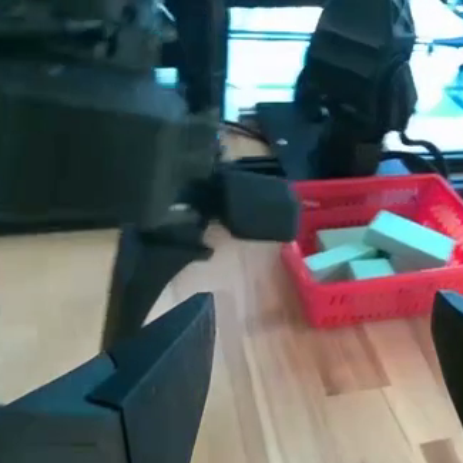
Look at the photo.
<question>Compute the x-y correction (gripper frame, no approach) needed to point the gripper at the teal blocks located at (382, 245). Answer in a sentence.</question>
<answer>To line the gripper up with the teal blocks located at (382, 245) in its own frame, it should move 61 millimetres to the right and 75 millimetres down.</answer>
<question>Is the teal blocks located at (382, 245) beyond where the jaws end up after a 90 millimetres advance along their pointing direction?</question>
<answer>yes</answer>
